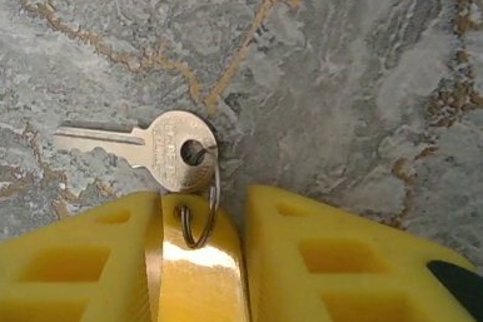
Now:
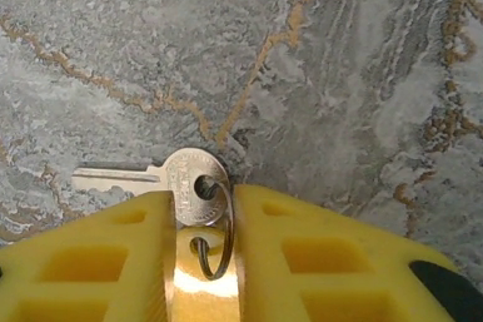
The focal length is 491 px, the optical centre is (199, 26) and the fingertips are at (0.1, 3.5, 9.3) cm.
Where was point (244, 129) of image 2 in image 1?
[237, 94]
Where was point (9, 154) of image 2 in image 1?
out of view
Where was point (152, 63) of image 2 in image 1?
[142, 19]
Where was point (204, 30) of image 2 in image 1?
out of view
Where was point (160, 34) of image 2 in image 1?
out of view
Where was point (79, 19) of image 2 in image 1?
out of view
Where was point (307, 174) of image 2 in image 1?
[300, 144]
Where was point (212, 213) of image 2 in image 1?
[198, 179]
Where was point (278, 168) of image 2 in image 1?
[270, 136]
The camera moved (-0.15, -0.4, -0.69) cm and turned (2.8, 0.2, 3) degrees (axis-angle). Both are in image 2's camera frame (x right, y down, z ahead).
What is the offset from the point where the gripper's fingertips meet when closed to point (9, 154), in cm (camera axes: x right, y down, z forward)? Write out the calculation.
Match in image 1: out of view, so can't triangulate
Depth ≈ 12.5 cm
Right of the camera = (x − centre x) × depth / focal length = (9 − 199) × 12.5 / 491 = -4.8 cm
Down from the camera = (y − centre y) × depth / focal length = (154 − 26) × 12.5 / 491 = 3.3 cm
Offset = (right, down, depth) − fingertips = (-4.8, 3.3, 12.5) − (0.1, 3.5, 9.3) = (-4.9, -0.2, 3.2) cm
Between the fingers? no
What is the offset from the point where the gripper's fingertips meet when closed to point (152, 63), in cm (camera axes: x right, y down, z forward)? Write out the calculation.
Match in image 1: (142, 19)
Lens distortion: small
With the camera's turn undone = (142, 19) rotated by (-2.8, -0.2, -3) degrees = (141, 46)
Parallax in y = 46 − 63 = -17 px
Pixels from centre = 46 − 26 = 20 px
Depth = (focal length × move down − pixels from centre × move ahead) / parallax = (491 × (-0.4) − 20 × (-0.69)) / (-17) = (-196.4 − (-13.8)) / (-17) = -182.6 / (-17) = 10.7 cm
Right of the camera = (x − centre x) × depth / focal length = (152 − 199) × 10.7 / 491 = -1.0 cm
Down from the camera = (y − centre y) × depth / focal length = (63 − 26) × 10.7 / 491 = 0.8 cm
Offset = (right, down, depth) − fingertips = (-1.0, 0.8, 10.7) − (0.1, 3.5, 9.3) = (-1.1, -2.7, 1.4) cm
Between the fingers? no
